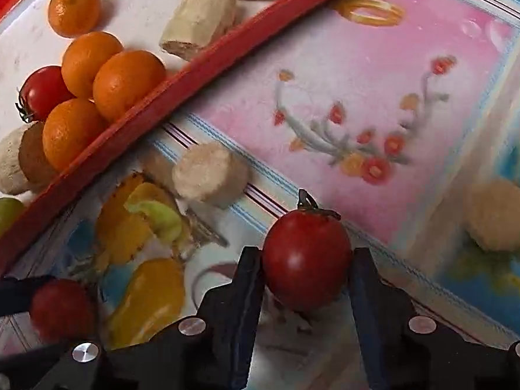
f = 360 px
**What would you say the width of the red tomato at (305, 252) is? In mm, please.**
29

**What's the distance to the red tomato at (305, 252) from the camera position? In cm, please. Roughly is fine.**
11

